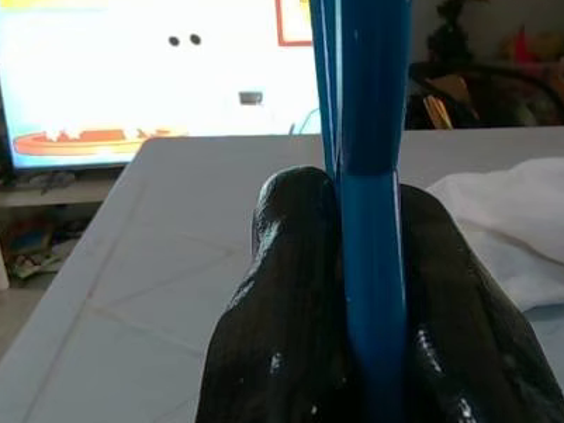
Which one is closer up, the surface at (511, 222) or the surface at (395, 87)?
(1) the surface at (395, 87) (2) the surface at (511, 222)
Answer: 1
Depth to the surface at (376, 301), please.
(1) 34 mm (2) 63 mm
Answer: 2
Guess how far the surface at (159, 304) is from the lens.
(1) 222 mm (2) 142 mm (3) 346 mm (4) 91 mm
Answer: 3
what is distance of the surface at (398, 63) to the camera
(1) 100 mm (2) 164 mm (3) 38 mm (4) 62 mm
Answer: 4
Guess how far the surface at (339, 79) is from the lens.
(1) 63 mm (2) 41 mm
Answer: 1
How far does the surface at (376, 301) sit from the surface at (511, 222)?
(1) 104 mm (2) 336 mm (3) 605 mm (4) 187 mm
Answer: 2
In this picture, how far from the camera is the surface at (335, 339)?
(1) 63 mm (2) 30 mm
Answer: 1
